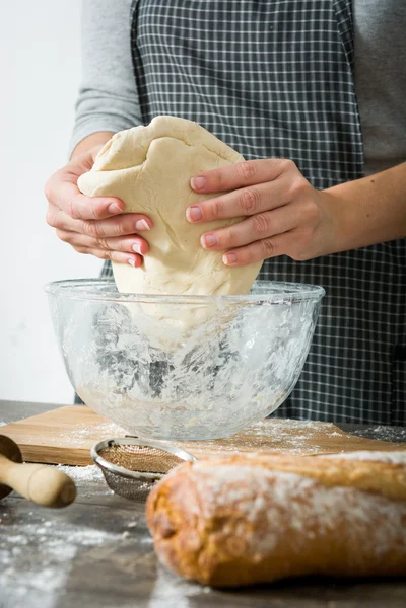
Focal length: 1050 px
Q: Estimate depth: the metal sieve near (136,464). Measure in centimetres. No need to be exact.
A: Around 86 cm.
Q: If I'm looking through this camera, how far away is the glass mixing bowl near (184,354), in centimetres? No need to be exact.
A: Around 92 cm.
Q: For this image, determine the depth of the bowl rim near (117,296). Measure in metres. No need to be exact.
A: Around 0.89 m.
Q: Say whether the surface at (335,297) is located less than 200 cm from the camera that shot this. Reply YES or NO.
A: YES.
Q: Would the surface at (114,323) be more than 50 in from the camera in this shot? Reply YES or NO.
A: NO.
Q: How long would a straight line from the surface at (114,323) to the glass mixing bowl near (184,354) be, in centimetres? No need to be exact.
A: Around 7 cm.
